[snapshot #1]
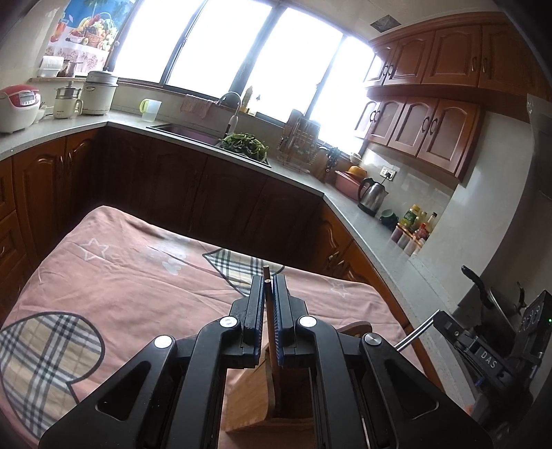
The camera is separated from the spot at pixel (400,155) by 1.1 meters.
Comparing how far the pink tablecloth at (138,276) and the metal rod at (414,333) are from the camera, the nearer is the metal rod.
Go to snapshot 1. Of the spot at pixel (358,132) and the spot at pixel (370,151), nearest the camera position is the spot at pixel (358,132).
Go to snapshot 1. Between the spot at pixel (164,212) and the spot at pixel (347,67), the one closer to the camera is the spot at pixel (164,212).
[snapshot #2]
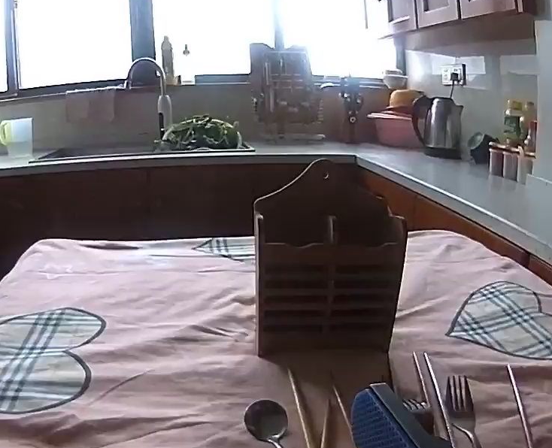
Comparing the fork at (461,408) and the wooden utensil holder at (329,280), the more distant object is the wooden utensil holder.
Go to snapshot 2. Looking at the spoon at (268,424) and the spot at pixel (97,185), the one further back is the spot at pixel (97,185).
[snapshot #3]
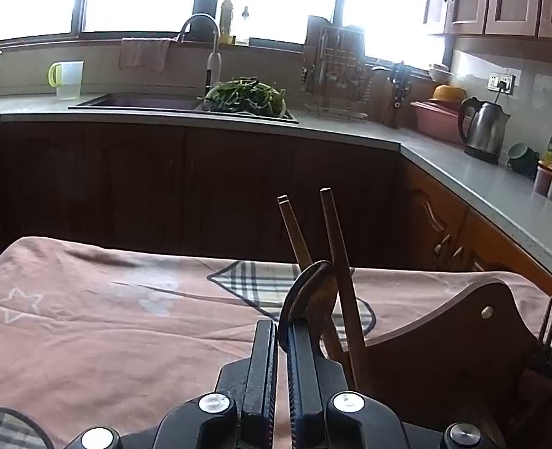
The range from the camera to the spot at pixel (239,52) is 1.5 meters.
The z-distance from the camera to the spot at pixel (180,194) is 1.2 meters.
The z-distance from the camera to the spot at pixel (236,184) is 1.2 meters.
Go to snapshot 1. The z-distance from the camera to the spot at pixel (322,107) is 1.7 meters.
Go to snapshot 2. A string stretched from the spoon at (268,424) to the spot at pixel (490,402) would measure 0.2 meters.
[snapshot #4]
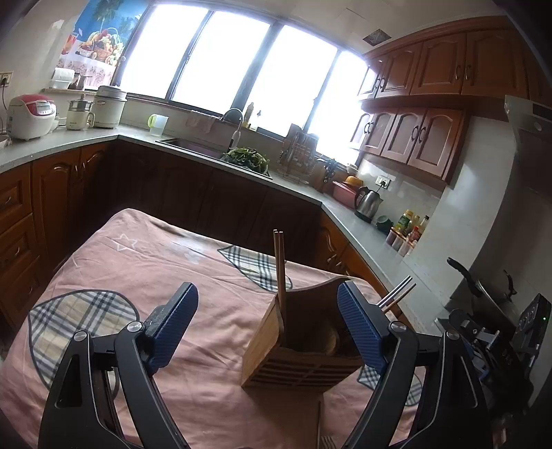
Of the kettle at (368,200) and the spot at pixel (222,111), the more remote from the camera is the spot at pixel (222,111).
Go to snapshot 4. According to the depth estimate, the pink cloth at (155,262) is 0.4 meters from the camera.
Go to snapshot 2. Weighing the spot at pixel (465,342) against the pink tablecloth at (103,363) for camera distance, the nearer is the pink tablecloth at (103,363).
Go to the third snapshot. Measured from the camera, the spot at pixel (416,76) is 1.7 meters away.
